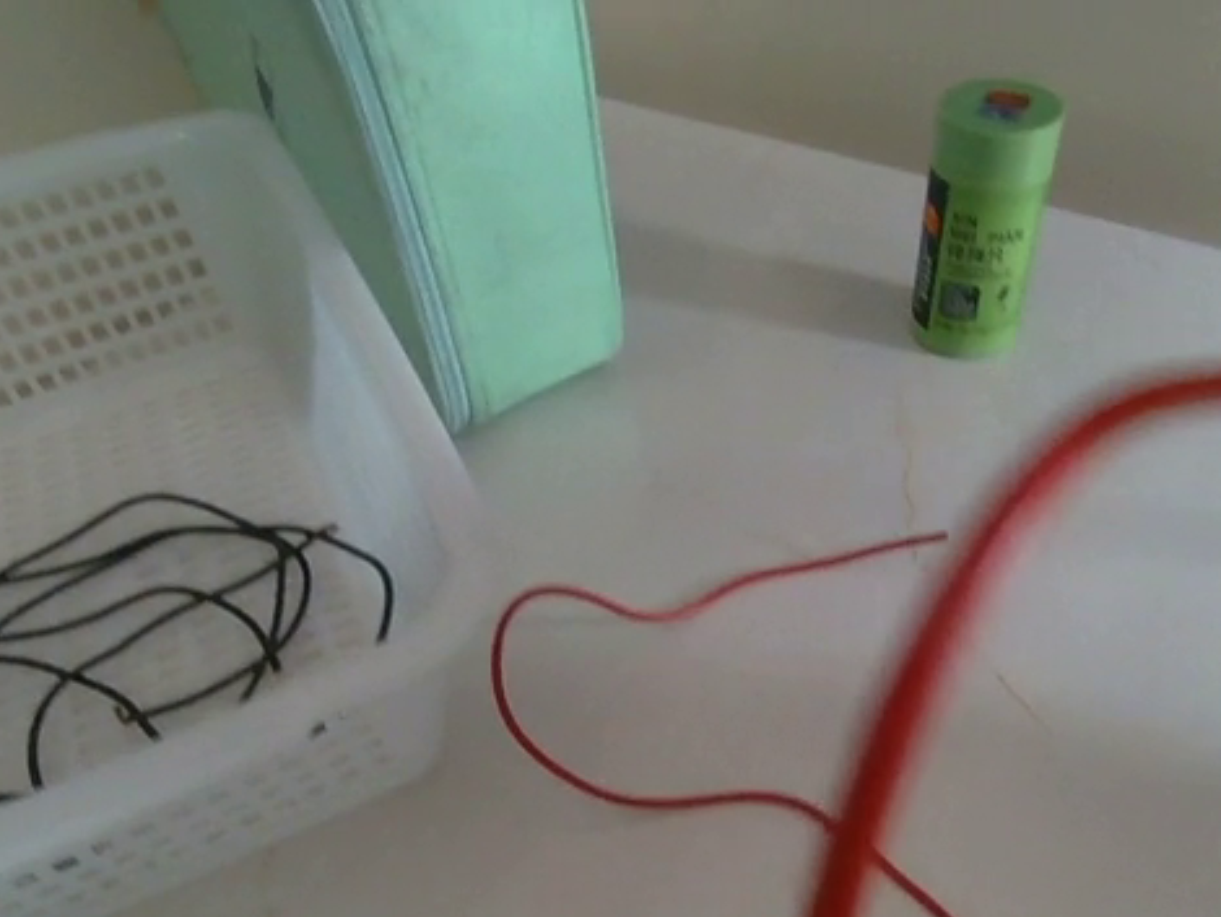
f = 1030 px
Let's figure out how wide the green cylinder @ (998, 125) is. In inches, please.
Somewhere near 1.8 inches.
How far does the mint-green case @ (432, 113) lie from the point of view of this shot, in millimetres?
The mint-green case @ (432, 113) sits about 337 millimetres away.
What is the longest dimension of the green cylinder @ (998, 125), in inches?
close to 4.5 inches
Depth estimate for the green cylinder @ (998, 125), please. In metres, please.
The green cylinder @ (998, 125) sits about 0.398 metres away.
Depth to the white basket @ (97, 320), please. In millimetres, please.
471 millimetres, roughly.
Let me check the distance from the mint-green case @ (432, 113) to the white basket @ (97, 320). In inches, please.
Roughly 9.2 inches.
